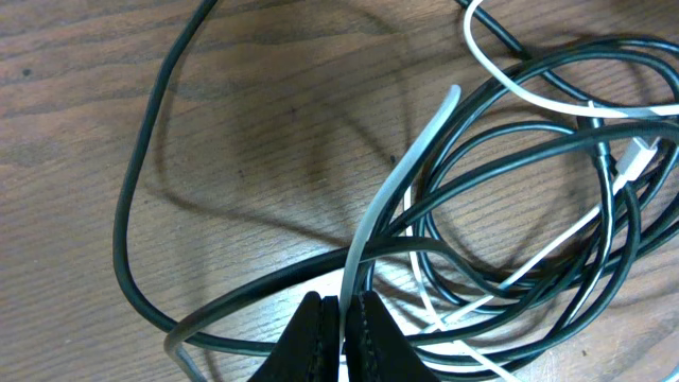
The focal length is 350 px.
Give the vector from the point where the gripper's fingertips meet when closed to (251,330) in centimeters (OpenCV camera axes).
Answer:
(-4.4, 3.5, 7.4)

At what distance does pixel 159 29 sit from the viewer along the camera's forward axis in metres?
0.155

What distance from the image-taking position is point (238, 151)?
0.161 metres

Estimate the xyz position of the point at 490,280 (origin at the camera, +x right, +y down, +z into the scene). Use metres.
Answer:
(0.075, 0.045, 0.174)

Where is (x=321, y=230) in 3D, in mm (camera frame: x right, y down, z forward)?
(-10, 19, 167)

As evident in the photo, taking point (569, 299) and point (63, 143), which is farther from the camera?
point (569, 299)

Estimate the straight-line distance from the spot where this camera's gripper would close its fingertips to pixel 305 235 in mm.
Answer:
75

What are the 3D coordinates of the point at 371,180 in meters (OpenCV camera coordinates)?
(0.014, -0.005, 0.167)

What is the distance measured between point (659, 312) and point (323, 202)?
0.189m

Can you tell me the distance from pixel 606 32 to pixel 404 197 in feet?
0.423

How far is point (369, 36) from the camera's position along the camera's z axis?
6.32 inches

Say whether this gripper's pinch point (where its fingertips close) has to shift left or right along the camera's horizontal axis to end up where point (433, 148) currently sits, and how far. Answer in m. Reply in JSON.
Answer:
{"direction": "right", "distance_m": 0.044}

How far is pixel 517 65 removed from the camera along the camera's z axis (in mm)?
164

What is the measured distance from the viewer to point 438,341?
16.6cm

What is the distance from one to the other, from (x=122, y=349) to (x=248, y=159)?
0.367ft

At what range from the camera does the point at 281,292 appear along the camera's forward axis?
0.551ft

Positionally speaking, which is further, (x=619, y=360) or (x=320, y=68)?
(x=619, y=360)

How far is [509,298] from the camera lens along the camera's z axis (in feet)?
0.568

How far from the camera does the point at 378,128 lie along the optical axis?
165mm

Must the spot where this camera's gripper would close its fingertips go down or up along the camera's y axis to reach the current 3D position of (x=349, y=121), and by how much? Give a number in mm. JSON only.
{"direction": "up", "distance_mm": 67}

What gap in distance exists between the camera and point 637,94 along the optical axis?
171 millimetres

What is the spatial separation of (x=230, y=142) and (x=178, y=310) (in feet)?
0.279

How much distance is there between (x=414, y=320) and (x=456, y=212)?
59 mm

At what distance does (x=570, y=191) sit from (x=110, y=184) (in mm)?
224

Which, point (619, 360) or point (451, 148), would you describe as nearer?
point (451, 148)
